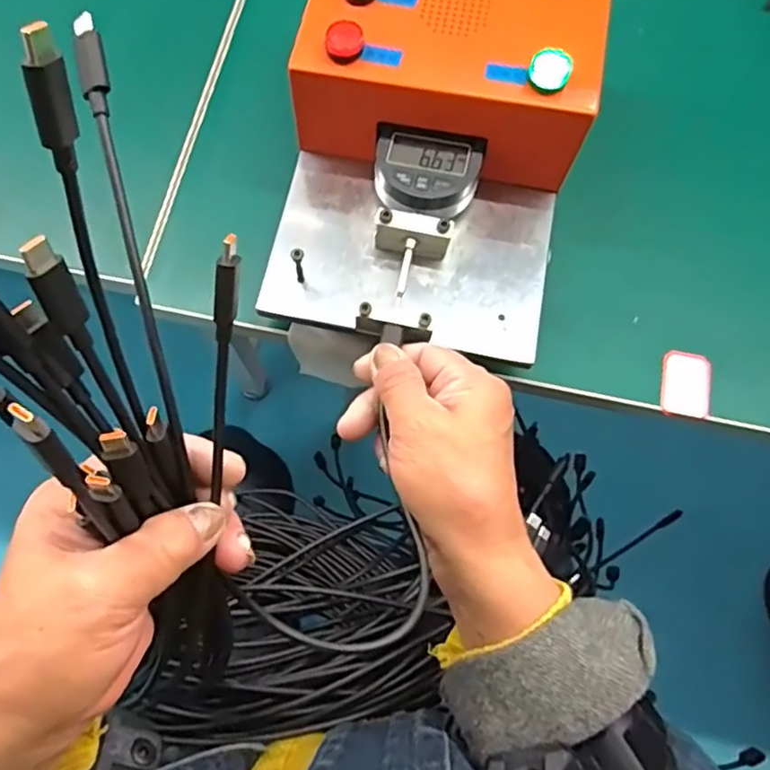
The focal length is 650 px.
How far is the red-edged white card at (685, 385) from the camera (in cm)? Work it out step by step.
Endpoints: (685, 352), (685, 417)
Actual span ≈ 3.5 cm
Span in pixels = 417 - 352 = 65 px
Distance from the camera = focal length × actual span / span in pixels = 650 × 3.5 / 65 = 35.0 cm
